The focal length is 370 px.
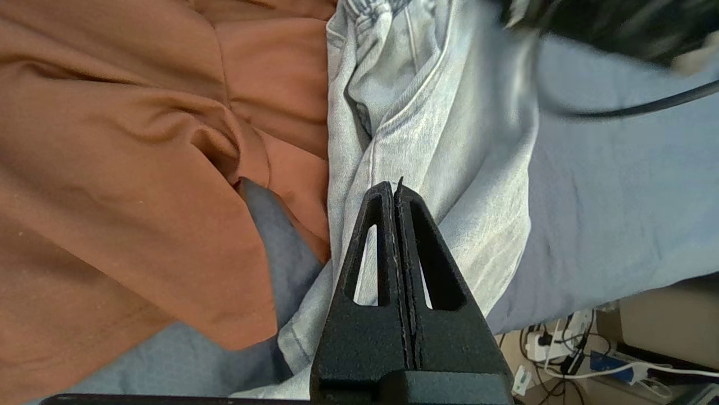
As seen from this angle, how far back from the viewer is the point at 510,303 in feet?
1.46

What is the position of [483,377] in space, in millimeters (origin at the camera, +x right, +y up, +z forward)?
(22, -31, 66)

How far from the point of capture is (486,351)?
0.08 meters

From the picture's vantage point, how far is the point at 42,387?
220 mm

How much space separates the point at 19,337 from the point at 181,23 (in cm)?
22.0

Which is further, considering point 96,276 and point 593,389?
point 593,389

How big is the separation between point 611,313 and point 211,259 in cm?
159.1

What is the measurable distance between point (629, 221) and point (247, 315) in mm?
593

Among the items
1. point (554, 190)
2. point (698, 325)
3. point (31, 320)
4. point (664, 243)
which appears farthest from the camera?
point (698, 325)

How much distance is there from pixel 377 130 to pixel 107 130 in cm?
18.2

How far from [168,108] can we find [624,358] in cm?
166.6

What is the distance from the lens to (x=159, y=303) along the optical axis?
229 millimetres

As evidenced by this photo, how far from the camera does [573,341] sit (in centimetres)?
136.0

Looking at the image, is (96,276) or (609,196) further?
(609,196)

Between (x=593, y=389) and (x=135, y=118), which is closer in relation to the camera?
(x=135, y=118)

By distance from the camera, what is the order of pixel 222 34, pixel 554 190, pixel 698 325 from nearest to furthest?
pixel 222 34
pixel 554 190
pixel 698 325

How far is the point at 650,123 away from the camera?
1.977 feet

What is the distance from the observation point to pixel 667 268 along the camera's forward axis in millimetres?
623

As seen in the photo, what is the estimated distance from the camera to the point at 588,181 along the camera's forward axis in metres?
0.52

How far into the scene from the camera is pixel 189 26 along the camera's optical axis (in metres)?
0.26

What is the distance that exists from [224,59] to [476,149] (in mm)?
237

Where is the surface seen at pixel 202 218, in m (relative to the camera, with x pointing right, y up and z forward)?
(-0.110, -0.008, 0.257)

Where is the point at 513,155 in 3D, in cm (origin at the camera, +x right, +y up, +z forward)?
(14.9, 5.1, 35.8)
